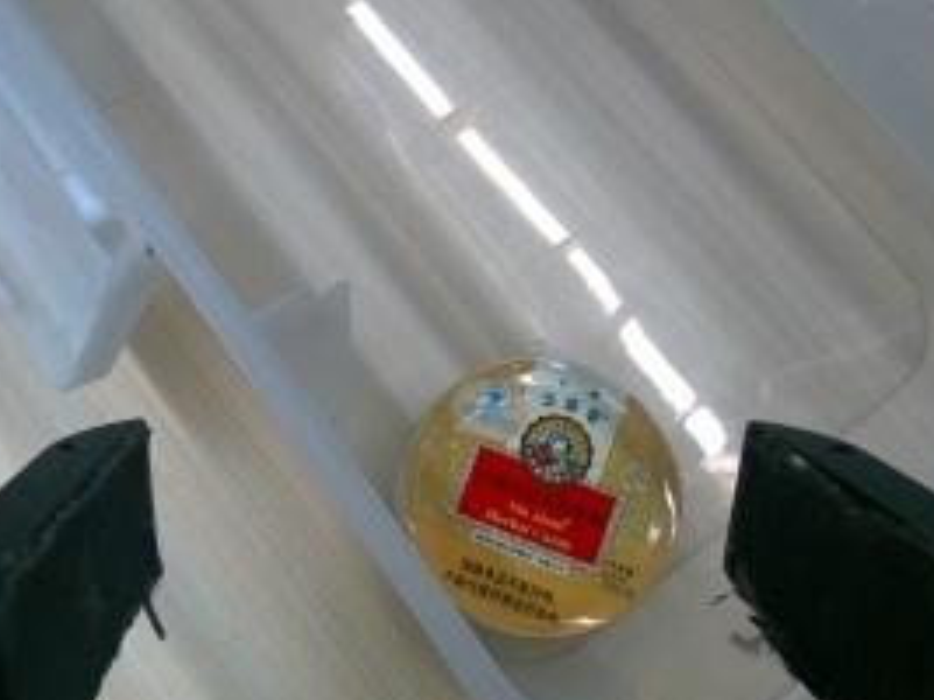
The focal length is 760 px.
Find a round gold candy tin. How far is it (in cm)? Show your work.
Position in the image: (540, 491)
Edges: (480, 372), (604, 620)
Span in pixels = √((604 - 480)² + (620 - 372)²) = 277 px
Actual span ≈ 6.7 cm
Depth = focal length · actual span / span in pixels = 760 · 6.7 / 277 = 18.4 cm
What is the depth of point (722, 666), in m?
0.206
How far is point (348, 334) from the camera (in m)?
0.222
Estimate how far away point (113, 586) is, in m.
0.083
